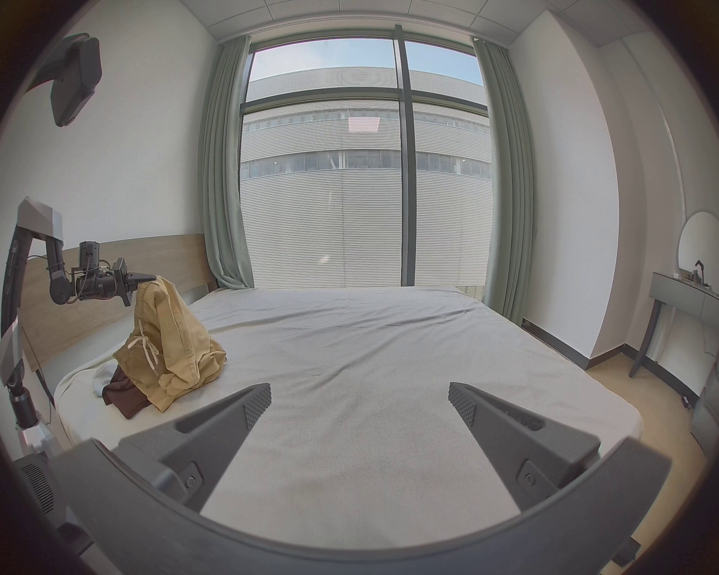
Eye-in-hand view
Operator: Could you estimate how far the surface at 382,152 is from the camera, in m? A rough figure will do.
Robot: 1.36 meters
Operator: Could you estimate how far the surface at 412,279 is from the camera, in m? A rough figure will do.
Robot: 1.48 meters
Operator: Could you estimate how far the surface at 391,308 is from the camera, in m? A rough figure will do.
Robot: 1.03 meters
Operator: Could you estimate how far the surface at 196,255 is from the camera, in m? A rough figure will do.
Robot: 1.20 meters
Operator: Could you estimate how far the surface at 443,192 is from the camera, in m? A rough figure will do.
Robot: 1.34 meters
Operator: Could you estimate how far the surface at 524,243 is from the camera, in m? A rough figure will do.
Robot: 1.25 meters
